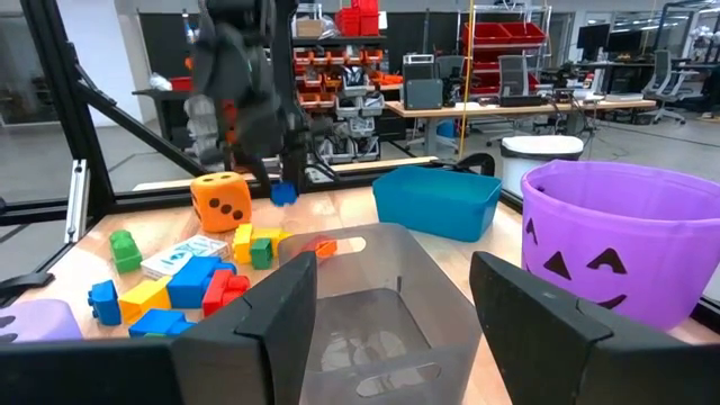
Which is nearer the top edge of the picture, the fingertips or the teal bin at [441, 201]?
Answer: The teal bin at [441, 201]
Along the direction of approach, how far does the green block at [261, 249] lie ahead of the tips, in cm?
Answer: About 32.1 centimetres
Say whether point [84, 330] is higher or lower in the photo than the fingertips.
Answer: Lower
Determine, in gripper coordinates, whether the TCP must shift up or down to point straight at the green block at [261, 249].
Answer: Down
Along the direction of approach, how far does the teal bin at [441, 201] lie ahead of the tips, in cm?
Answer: About 39.9 centimetres
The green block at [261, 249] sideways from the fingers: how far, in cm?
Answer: 14.1 centimetres left
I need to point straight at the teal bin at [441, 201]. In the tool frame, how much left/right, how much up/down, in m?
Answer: 0.104 metres right, 0.127 metres down
